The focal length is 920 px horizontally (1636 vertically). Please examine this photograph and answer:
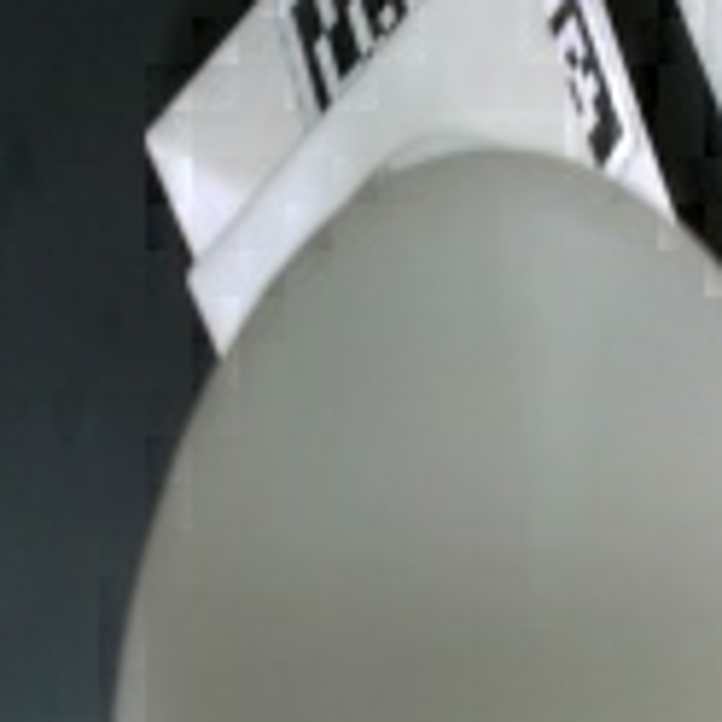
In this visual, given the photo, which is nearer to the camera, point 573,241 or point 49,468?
point 573,241

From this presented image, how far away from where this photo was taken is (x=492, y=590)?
0.222 feet

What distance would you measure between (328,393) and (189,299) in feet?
0.451

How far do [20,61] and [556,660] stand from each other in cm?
16.4

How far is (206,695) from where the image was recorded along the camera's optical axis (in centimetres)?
6.8

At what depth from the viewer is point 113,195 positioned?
0.659ft

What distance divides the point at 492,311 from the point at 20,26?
0.506ft

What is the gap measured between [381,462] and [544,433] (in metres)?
0.012

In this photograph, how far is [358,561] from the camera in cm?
6.9

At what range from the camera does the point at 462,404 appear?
0.229 ft

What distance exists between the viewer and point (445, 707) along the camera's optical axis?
2.63 inches

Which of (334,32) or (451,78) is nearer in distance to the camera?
(451,78)

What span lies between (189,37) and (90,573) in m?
0.072

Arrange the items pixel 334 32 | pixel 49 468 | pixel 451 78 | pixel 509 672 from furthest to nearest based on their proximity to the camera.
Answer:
1. pixel 49 468
2. pixel 334 32
3. pixel 451 78
4. pixel 509 672

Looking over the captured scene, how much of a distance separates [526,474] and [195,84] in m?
0.130

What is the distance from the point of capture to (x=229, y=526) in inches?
2.75

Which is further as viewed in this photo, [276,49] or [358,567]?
[276,49]

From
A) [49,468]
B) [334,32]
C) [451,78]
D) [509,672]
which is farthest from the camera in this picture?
[49,468]

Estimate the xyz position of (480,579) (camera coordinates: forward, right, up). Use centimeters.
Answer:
(6.8, 0.9, -0.9)

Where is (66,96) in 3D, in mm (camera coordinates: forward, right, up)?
(199, -61, 31)

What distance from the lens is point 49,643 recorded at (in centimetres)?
21.7

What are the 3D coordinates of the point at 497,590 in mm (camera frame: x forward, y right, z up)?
(68, 10, -10)

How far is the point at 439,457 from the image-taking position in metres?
0.069
